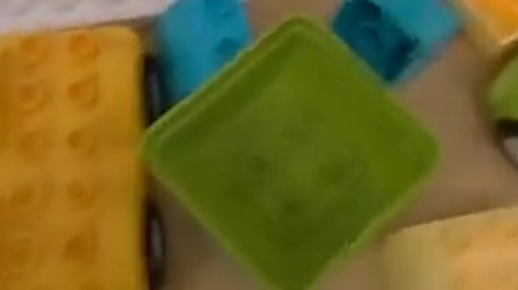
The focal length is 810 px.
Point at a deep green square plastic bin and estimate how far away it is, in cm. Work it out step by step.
Location: (291, 156)
Edge pixels: (210, 229), (374, 76)
Span in pixels = sqrt((374 - 210)^2 + (229 - 76)^2) = 224 px
True span ≈ 6.4 cm
Distance = focal length * true span / span in pixels = 810 * 6.4 / 224 = 23.1 cm
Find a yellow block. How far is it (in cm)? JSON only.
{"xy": [461, 270], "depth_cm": 24.6}
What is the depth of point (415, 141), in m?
0.236
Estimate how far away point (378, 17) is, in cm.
27.4
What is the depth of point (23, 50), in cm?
26.1
